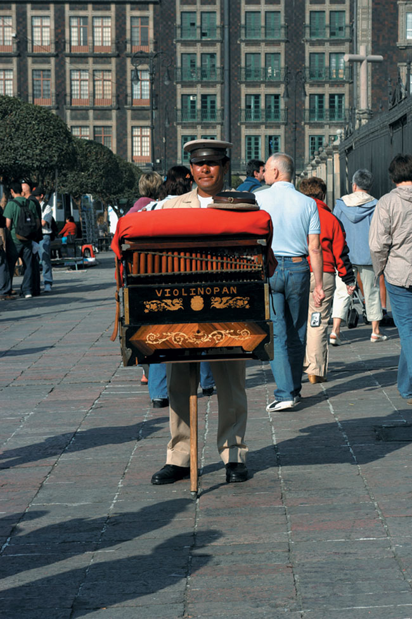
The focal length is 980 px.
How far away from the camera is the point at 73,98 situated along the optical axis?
79.3 metres

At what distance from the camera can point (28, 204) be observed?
56.3ft

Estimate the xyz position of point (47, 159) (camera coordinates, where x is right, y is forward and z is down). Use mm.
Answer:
(-6535, 40594, -6208)

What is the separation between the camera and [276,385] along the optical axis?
7574 mm

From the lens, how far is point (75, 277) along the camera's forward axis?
872 inches

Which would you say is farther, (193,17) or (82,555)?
(193,17)

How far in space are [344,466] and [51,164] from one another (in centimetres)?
3673

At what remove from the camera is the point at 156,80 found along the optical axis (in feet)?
259

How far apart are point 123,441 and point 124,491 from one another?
1.15m

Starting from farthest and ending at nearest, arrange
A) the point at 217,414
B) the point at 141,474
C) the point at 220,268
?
the point at 217,414 > the point at 141,474 > the point at 220,268

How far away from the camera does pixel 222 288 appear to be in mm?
4645

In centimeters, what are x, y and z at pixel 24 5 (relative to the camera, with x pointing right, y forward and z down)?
(-1455, 7869, -2437)

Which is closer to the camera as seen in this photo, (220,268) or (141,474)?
(220,268)

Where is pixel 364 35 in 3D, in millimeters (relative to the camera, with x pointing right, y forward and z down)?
(11068, 68750, -19164)

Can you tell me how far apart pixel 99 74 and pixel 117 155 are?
11279 millimetres

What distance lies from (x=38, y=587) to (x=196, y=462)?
129cm

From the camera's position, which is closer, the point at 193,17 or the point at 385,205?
the point at 385,205

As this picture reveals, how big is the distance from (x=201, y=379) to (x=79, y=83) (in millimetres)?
74565

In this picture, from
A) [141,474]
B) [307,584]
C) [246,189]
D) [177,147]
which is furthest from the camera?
[177,147]

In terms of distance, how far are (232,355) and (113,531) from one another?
102 centimetres

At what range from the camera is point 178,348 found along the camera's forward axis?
464 cm

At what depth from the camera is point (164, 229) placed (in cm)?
454

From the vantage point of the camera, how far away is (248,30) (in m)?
78.7
